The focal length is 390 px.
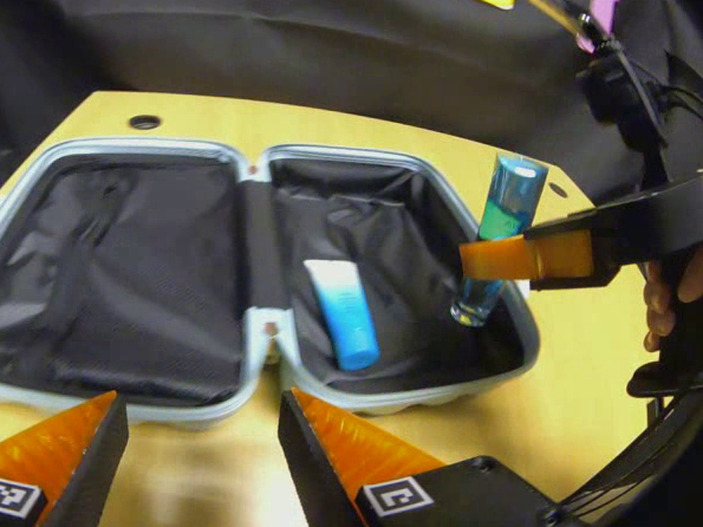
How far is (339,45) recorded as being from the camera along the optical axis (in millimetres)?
558

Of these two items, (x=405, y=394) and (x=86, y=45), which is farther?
(x=86, y=45)

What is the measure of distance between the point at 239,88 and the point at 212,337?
1.811 ft

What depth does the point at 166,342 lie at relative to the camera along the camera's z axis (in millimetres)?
206

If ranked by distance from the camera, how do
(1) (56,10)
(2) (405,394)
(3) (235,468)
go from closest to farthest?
(3) (235,468)
(2) (405,394)
(1) (56,10)

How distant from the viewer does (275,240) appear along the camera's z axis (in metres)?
0.273

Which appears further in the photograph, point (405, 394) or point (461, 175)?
point (461, 175)

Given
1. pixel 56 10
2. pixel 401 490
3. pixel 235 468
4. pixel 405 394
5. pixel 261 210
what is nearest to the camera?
pixel 401 490

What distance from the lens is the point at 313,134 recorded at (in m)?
0.576

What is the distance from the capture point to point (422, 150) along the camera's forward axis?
0.642 m

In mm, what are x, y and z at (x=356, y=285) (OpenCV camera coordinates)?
(5, 21, 329)

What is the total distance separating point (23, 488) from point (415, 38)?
753 mm

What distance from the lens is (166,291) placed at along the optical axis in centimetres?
23.7

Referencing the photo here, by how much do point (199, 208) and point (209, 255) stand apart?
0.065 metres

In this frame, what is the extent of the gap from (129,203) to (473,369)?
1.148ft

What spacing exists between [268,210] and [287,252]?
2.39 inches

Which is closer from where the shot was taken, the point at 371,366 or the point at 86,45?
the point at 371,366

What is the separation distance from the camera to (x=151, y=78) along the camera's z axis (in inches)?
20.45

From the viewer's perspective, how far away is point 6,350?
156 mm

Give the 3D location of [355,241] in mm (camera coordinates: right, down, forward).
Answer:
(4, -25, 387)

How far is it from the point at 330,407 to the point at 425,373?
0.623 feet

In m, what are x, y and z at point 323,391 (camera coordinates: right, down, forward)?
(-0.012, 0.085, 0.213)

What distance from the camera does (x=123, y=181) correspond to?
0.989 feet
